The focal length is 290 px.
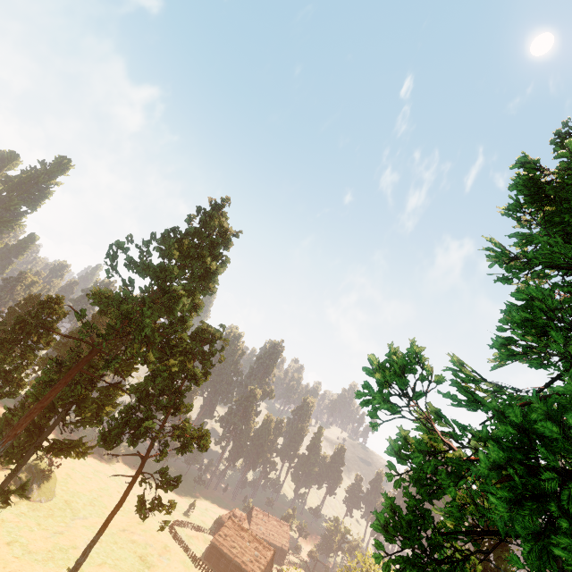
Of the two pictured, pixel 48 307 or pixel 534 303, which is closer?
pixel 534 303

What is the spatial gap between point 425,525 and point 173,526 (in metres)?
82.1

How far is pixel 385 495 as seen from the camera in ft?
14.9

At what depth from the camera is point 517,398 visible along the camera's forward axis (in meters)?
4.99

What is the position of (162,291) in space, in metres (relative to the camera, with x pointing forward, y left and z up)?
(30.86, 13.36, -0.63)

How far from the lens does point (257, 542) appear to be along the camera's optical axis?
6231 cm

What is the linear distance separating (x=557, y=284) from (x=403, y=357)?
3.16m

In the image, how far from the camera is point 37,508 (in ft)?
147

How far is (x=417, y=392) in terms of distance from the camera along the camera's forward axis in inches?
120

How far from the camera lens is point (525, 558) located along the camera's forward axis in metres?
3.52

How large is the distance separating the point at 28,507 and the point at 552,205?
69.1m

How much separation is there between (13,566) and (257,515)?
62.6 meters

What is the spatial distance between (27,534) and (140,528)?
20.2 meters

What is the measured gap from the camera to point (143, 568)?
145 ft

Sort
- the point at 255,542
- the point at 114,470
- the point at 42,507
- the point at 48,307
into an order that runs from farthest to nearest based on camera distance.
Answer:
1. the point at 114,470
2. the point at 255,542
3. the point at 42,507
4. the point at 48,307

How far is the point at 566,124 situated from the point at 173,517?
9200 cm

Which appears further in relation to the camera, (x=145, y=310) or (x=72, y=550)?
(x=72, y=550)

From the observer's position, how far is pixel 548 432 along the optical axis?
215 centimetres

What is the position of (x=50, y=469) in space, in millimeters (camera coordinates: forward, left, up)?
(49500, 40760, -31788)

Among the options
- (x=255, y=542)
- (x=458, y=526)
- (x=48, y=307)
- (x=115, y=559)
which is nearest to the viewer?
(x=458, y=526)

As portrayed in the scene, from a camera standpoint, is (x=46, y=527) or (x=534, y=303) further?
(x=46, y=527)

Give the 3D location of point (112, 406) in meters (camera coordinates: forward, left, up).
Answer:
(36.31, 22.07, -15.26)

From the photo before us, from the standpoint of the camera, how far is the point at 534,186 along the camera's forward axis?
18.9 feet
